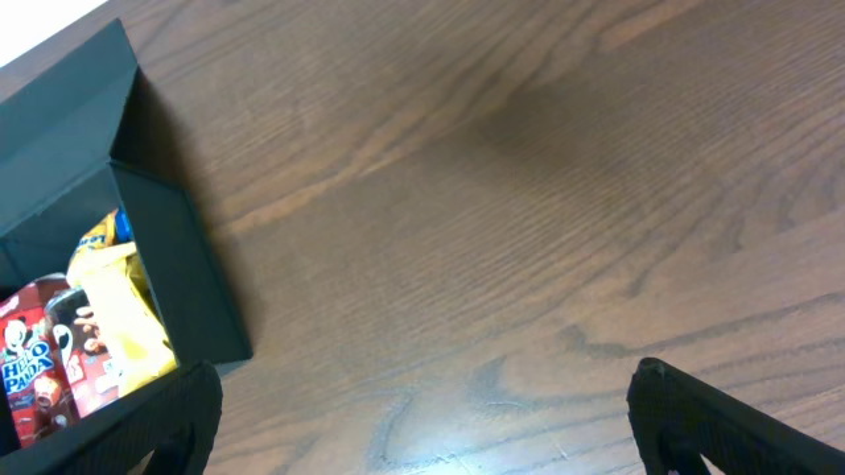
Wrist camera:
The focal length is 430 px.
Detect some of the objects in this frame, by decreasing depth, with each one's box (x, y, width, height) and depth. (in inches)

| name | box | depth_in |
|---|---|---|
| black cardboard box | [0, 21, 252, 344] | 14.1 |
| red snack packet | [0, 274, 78, 173] | 13.3 |
| yellow snack packet | [67, 212, 110, 185] | 12.5 |
| red snack packet | [45, 288, 74, 130] | 12.4 |

